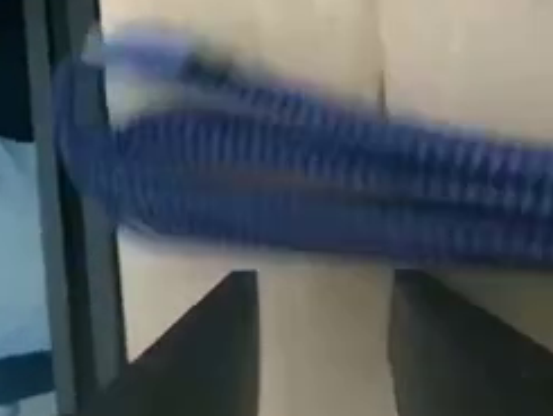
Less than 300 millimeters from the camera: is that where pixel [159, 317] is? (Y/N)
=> Y
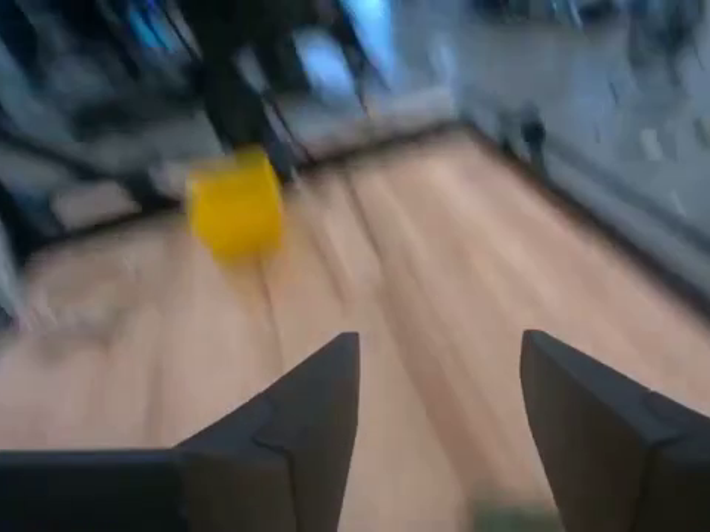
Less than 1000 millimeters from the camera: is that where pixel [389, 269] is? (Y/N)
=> Y
